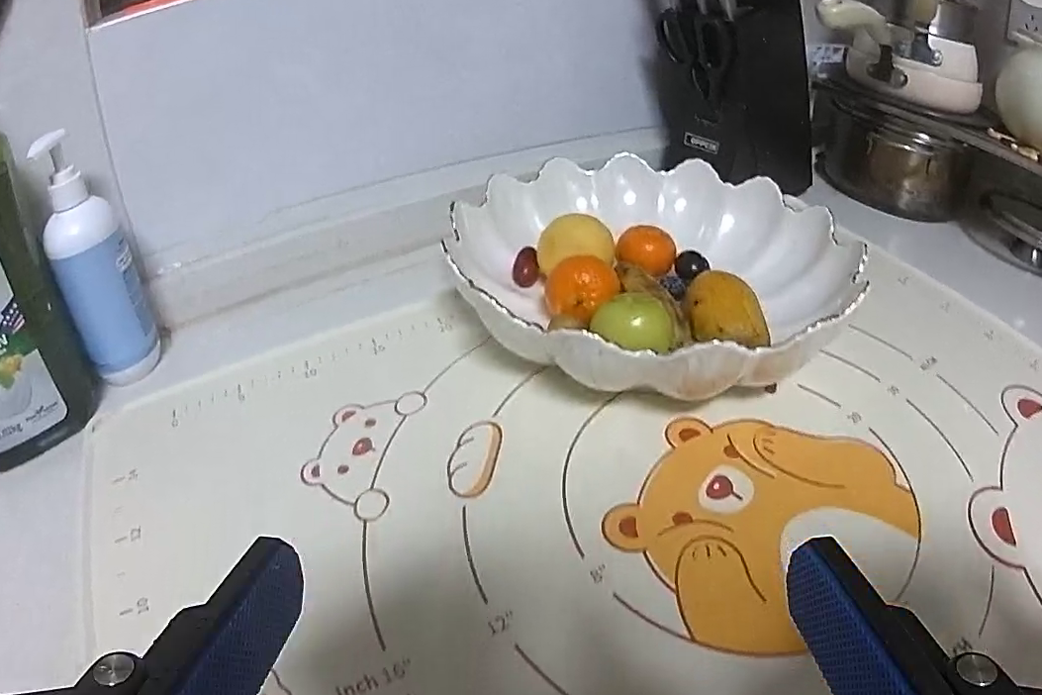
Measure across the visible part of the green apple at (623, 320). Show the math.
Physical span ≈ 4.8 cm
Endpoints: (592, 318), (674, 324)
Span in pixels = √((674 − 592)² + (324 − 318)²) = 82 px
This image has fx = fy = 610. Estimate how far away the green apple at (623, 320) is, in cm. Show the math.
Distance from the camera = focal length × physical span / span in pixels = 610 × 4.8 / 82 = 35.7 cm
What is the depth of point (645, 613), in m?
0.25
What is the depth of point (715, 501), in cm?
29.6
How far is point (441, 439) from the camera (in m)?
0.33
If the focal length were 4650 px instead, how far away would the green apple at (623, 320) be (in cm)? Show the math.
Distance from the camera = focal length × physical span / span in pixels = 4650 × 4.8 / 82 = 272.2 cm
